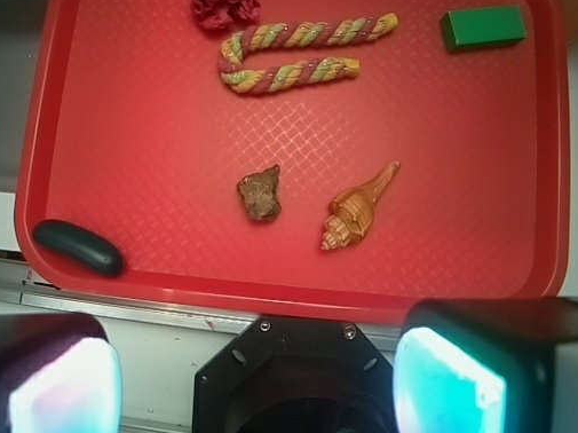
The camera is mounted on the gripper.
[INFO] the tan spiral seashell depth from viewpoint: 26.6 cm
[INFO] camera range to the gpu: not visible
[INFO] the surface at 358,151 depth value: 28.5 cm
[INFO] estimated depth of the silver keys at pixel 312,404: not in the image
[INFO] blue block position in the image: not found
